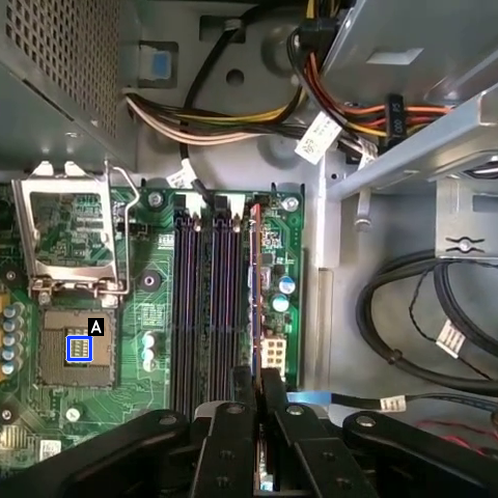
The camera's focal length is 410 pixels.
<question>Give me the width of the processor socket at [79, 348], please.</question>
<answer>39 mm</answer>
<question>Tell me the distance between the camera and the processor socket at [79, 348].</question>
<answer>219 mm</answer>
